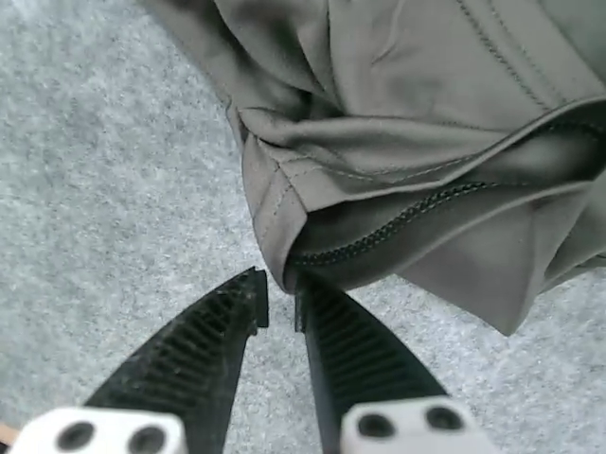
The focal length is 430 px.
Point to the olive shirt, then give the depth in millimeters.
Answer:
[426, 113], 144 millimeters

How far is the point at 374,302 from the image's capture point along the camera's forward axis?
17.7 centimetres

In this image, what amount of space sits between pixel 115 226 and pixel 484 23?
0.483 feet

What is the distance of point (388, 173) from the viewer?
5.74 inches

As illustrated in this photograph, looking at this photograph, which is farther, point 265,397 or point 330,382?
point 265,397

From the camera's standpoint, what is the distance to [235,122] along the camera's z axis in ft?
0.47

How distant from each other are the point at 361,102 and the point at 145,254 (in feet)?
0.33

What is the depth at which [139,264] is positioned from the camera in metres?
0.17

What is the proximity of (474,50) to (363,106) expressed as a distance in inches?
1.57

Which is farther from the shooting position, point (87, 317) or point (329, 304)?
point (87, 317)

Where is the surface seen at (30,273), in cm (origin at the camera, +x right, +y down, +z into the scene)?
(-11.0, 2.2, 17.8)

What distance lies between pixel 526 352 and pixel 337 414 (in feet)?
0.47

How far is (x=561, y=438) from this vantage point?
20.9cm

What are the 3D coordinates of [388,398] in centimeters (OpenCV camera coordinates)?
(1.7, 3.4, 8.3)

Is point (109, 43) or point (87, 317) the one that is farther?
point (87, 317)

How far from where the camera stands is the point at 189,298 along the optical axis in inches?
7.07

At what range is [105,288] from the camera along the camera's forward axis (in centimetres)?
17.9

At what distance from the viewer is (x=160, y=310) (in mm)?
183
